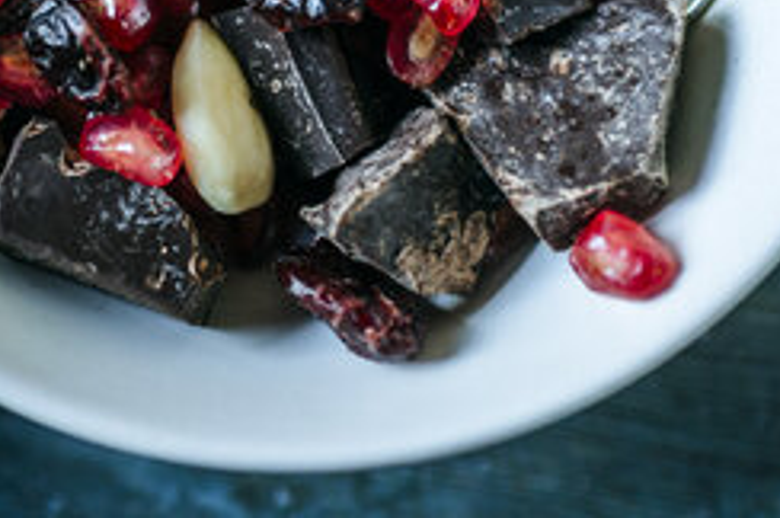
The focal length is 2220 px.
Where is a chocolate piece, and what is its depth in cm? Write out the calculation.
Location: (573, 113)
Opposite edges: (493, 180), (685, 11)
Apparent size = √((685 - 493)² + (180 - 11)²) = 256 px
Physical size ≈ 2.8 cm
Distance from the camera = focal length · physical size / apparent size = 2220 · 2.8 / 256 = 24.3 cm
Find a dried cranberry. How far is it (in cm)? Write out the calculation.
Location: (353, 302)
Opposite edges: (279, 257), (420, 350)
Apparent size = √((420 - 279)² + (350 - 257)²) = 169 px
Physical size ≈ 1.8 cm
Distance from the camera = focal length · physical size / apparent size = 2220 · 1.8 / 169 = 23.6 cm
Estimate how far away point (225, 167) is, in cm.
23.9
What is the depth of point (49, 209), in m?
0.236
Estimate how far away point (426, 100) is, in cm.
24.9
